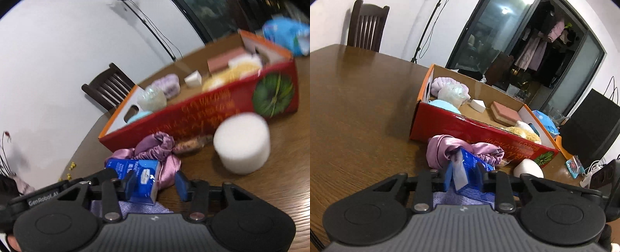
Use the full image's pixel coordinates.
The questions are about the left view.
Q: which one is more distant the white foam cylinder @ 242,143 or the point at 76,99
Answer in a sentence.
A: In this photo, of the white foam cylinder @ 242,143 and the point at 76,99, the more distant one is the point at 76,99.
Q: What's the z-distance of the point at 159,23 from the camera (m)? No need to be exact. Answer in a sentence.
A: The z-distance from the camera to the point at 159,23 is 1.23 m.
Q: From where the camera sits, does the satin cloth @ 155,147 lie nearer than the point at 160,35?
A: yep
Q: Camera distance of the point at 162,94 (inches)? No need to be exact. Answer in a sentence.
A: From where the picture was taken, the point at 162,94 is about 12 in away.
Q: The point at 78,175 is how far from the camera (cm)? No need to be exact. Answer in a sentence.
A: The distance between the lens and the point at 78,175 is 44 cm.
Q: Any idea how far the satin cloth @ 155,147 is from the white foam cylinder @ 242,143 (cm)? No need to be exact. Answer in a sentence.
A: Going straight from the satin cloth @ 155,147 to the white foam cylinder @ 242,143 covers 10 cm.
